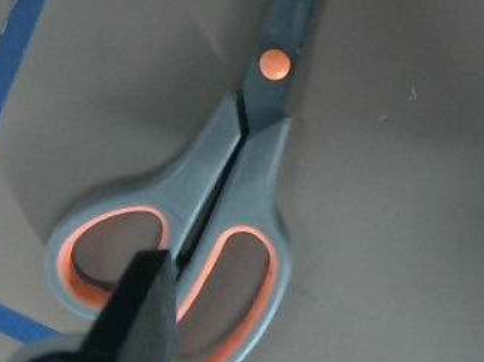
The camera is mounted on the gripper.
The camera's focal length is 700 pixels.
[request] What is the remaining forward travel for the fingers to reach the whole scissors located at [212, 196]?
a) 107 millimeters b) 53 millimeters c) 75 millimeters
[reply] c) 75 millimeters
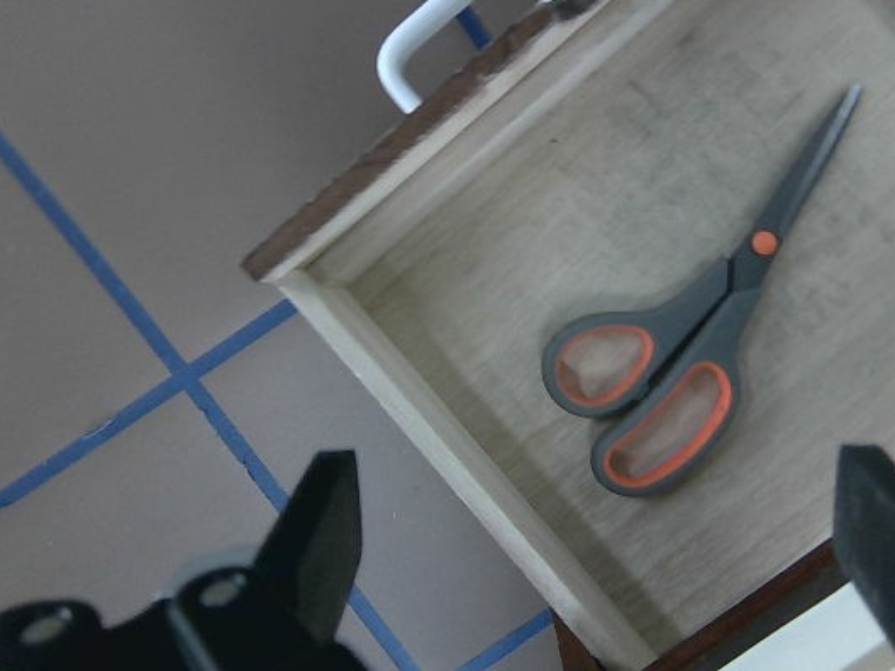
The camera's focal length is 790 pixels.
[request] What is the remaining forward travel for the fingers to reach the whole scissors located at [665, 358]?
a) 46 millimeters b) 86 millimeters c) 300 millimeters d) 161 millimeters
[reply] d) 161 millimeters
